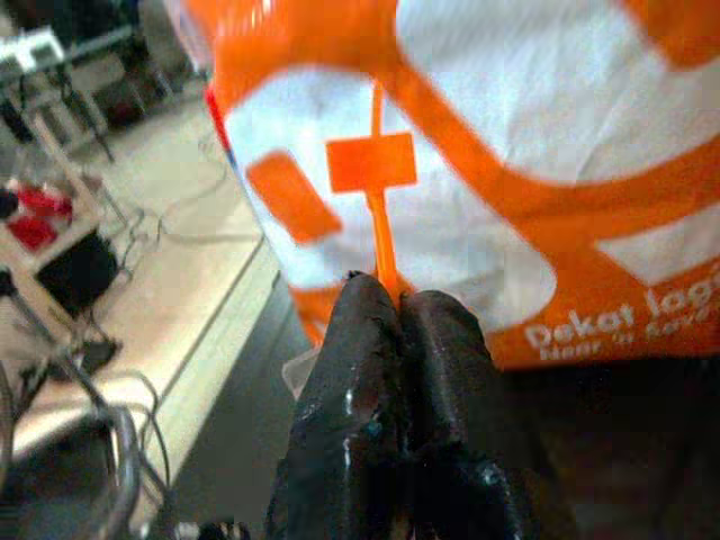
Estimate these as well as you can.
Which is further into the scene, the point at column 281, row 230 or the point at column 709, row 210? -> the point at column 281, row 230
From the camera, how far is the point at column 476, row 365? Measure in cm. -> approximately 7 centimeters
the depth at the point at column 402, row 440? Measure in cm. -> approximately 6 centimeters
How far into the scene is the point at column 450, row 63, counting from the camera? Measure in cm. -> approximately 17 centimeters
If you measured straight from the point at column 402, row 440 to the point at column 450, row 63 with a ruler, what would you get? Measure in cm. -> approximately 15 centimeters
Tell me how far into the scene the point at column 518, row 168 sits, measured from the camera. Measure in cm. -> approximately 19 centimeters
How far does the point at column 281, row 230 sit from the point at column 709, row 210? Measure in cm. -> approximately 21 centimeters
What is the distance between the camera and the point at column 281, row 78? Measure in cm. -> approximately 21 centimeters
